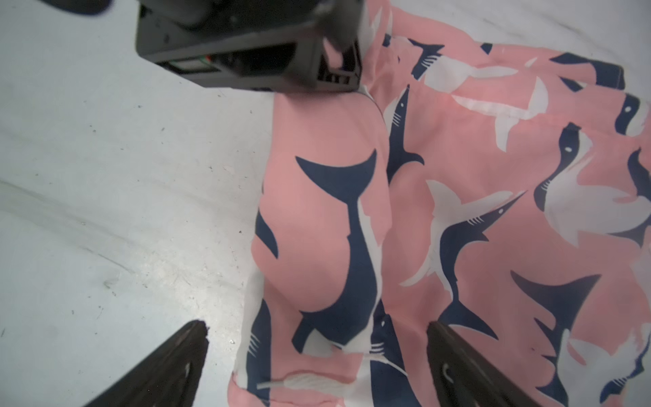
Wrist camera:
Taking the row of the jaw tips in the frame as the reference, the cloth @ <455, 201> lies above it.
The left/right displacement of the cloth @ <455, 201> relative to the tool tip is 12 cm right.
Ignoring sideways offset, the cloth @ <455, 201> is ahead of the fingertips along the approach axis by 11 cm.
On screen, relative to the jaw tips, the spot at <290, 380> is lower.
